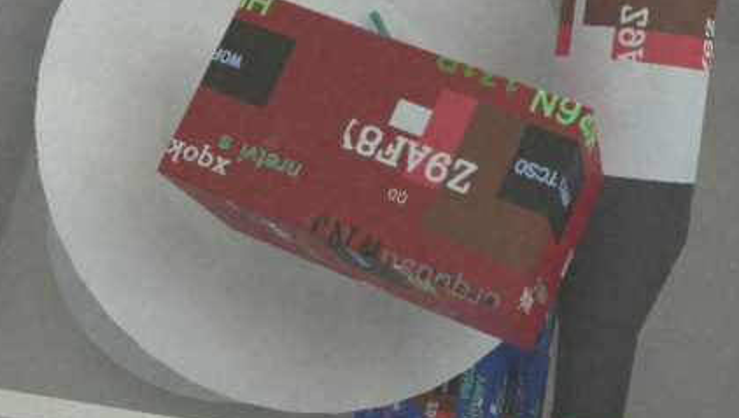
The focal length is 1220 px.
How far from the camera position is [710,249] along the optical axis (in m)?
0.614

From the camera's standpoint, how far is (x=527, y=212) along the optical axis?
0.373m

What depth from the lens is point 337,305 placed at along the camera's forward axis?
49.3 cm

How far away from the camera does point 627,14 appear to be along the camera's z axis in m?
0.444

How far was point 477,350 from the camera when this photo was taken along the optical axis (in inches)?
19.34

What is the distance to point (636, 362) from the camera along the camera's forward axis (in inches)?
23.43

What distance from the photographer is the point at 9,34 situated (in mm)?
605
